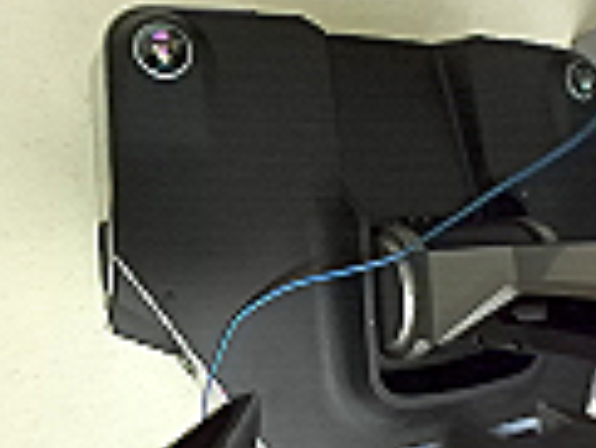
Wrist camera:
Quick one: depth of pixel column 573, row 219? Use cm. Pixel column 573, row 219 sits about 55.5 cm away.
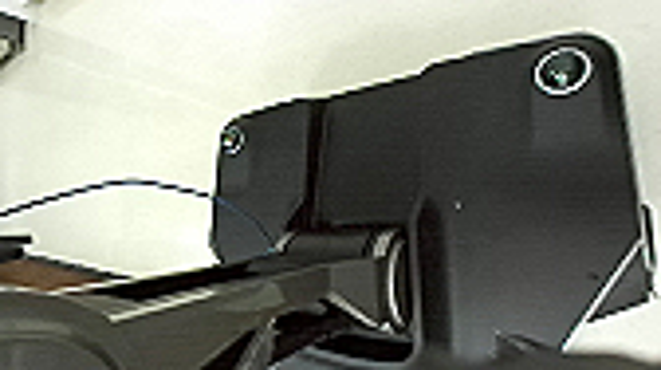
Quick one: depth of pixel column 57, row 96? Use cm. Pixel column 57, row 96 sits about 172.1 cm away.
